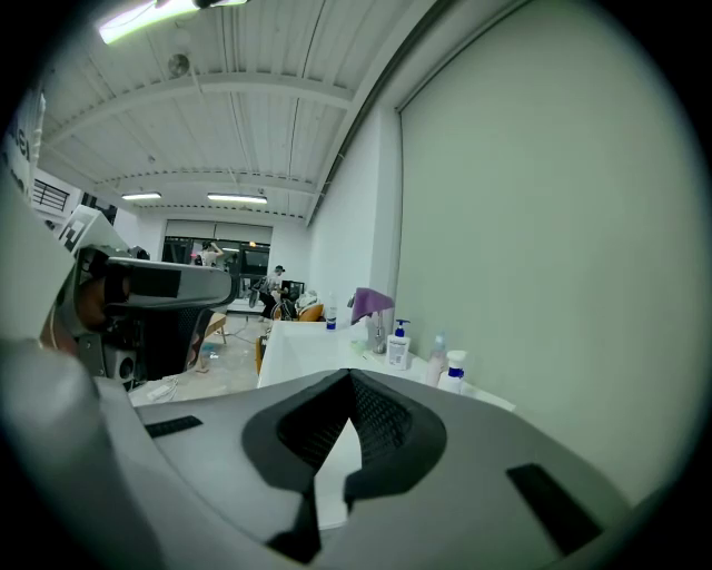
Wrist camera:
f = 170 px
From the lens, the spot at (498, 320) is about 45 centimeters away.
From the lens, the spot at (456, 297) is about 62 centimeters away.
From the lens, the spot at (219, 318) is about 189 centimeters away.
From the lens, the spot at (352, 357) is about 64 centimeters away.
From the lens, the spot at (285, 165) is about 222 centimeters away.
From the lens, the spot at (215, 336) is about 221 centimeters away.
